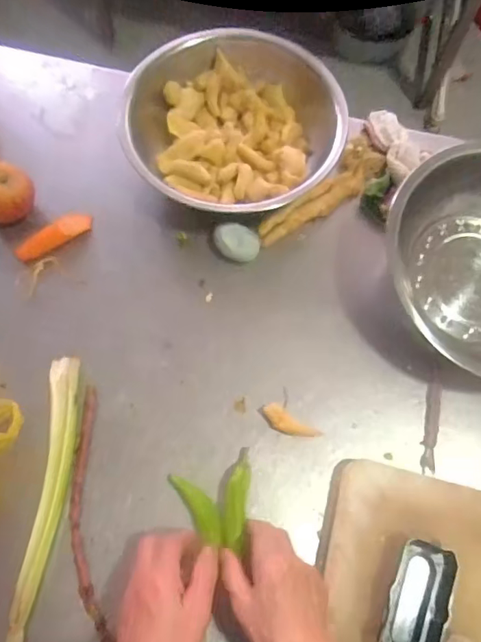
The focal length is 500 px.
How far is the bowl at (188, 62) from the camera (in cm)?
66.0
